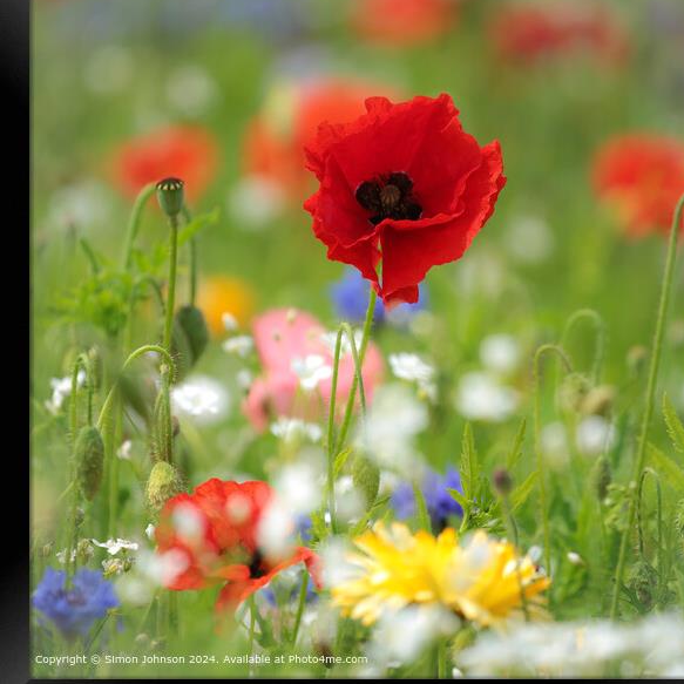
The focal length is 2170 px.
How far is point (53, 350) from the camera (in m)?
0.939
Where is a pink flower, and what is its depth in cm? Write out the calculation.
Location: (300, 368)
Edge pixels: (252, 383), (383, 361)
Size in the image = sqrt((383 - 252)^2 + (383 - 361)^2) = 133 px
Real size ≈ 5.8 cm
Depth = focal length * real size / size in the image = 2170 * 5.8 / 133 = 94.6 cm
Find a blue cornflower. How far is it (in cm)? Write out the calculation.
Location: (359, 302)
Edge pixels: (331, 291), (425, 307)
Size in the image = sqrt((425 - 331)^2 + (307 - 291)^2) = 95 px
Real size ≈ 4.7 cm
Depth = focal length * real size / size in the image = 2170 * 4.7 / 95 = 107.4 cm
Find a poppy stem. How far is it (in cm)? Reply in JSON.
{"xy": [651, 384], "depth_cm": 84.7}
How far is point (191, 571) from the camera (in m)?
0.816
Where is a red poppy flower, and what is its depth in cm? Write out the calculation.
Location: (401, 190)
Edge pixels: (338, 261), (460, 124)
Size in the image = sqrt((460 - 338)^2 + (261 - 124)^2) = 183 px
Real size ≈ 6.9 cm
Depth = focal length * real size / size in the image = 2170 * 6.9 / 183 = 81.8 cm
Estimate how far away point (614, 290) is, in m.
1.355
